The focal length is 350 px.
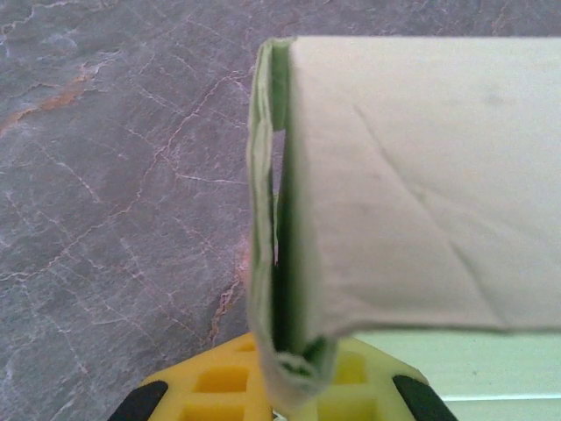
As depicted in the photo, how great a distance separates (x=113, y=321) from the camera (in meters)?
0.11

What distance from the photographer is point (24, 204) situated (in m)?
0.12

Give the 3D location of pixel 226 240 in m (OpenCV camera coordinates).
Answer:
(-0.019, 0.011, 0.133)

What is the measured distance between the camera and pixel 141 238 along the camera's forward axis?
12.5cm

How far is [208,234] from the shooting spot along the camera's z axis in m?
0.13

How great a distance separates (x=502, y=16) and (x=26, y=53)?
0.28m

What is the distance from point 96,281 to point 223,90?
96mm

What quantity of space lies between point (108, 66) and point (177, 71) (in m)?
0.03

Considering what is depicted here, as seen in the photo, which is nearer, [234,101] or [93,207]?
[93,207]

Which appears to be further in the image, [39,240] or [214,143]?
[214,143]

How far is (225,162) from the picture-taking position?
144 mm

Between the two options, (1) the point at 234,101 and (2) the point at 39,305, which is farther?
(1) the point at 234,101

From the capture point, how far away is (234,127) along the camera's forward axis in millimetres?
151

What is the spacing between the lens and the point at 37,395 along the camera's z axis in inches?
4.02

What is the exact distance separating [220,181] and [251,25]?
0.296ft

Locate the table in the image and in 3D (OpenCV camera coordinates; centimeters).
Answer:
[114, 175], at (-6.2, -1.4, 13.1)

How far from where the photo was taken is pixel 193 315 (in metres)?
0.12

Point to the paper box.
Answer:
(412, 175)

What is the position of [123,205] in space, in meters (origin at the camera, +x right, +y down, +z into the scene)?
(-0.057, -0.002, 0.128)
